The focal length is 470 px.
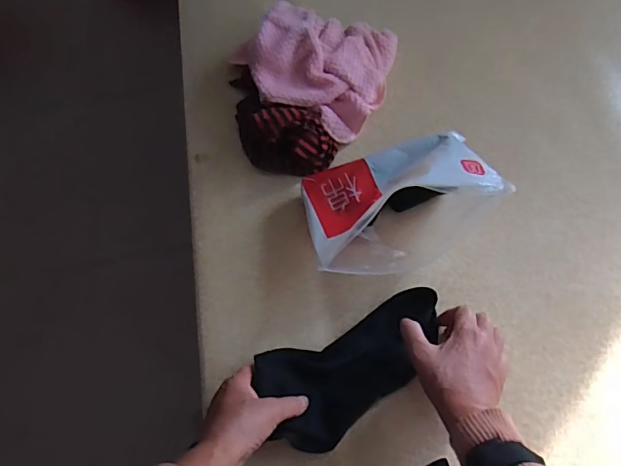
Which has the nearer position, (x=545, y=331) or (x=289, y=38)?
(x=545, y=331)

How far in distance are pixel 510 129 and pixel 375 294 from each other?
313mm

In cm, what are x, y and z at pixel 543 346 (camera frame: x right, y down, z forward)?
(27.6, 13.4, 55.5)

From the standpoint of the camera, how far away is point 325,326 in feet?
1.910

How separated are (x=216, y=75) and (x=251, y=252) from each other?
0.300 m

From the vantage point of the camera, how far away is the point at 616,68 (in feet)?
2.296

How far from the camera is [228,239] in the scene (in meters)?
0.621

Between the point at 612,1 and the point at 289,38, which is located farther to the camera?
the point at 612,1

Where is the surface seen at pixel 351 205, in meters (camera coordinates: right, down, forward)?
(0.051, -0.034, 0.592)

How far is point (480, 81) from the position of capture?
706 millimetres

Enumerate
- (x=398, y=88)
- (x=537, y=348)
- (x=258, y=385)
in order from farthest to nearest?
(x=398, y=88) > (x=537, y=348) > (x=258, y=385)

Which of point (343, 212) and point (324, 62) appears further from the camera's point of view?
point (324, 62)

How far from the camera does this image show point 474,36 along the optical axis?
73.7 centimetres

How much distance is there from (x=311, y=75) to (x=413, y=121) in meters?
0.164

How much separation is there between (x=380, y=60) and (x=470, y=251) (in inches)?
12.50

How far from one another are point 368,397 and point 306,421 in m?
0.075

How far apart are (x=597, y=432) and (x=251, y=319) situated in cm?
41.1

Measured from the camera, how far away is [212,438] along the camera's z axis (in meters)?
0.413

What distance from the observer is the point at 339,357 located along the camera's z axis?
1.789ft

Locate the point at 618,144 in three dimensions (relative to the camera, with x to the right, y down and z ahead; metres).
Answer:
(0.424, -0.121, 0.644)

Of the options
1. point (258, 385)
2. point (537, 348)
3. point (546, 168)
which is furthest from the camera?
point (546, 168)

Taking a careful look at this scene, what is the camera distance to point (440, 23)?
2.474ft

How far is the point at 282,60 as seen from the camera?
0.658 meters
